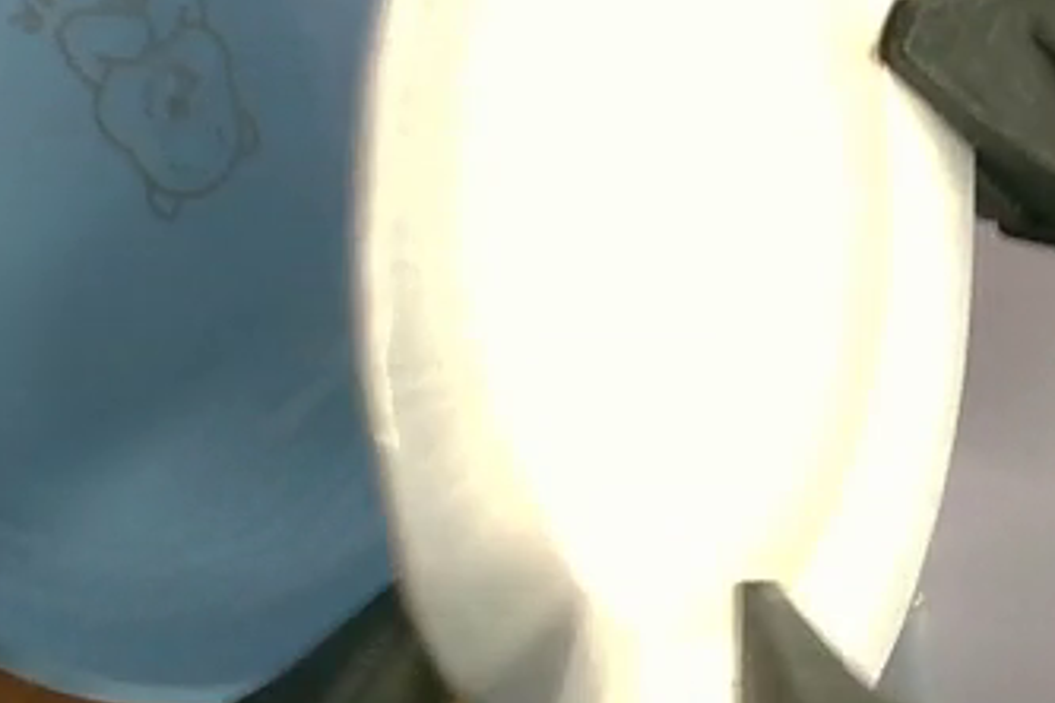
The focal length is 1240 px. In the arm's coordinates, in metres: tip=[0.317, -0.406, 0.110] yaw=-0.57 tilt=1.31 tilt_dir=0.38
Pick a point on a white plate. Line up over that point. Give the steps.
White plate: pixel (663, 223)
Going straight down, the gripper lands at: (555, 601)
Offset right in the picture ≈ 0.038 m
Offset up in the picture ≈ 0.054 m
Picture right, in the arm's axes = (cos(yaw), sin(yaw)) = (cos(-0.57), sin(-0.57)) = (0.842, -0.540)
Picture up, in the arm's axes = (-sin(yaw), cos(yaw)) = (0.540, 0.842)
Move = offset right * picture right + offset up * picture up = 0.038 * (0.842, -0.540) + 0.054 * (0.540, 0.842) = (0.061, 0.025) m
Goal = tip + move = (0.317, -0.406) + (0.061, 0.025) = (0.378, -0.381) m
Distance to move = sqrt(0.061^2 + 0.025^2) = 0.066 m
Lined up to begin with (within 0.02 m)? 0.066 >= 0.02, so no
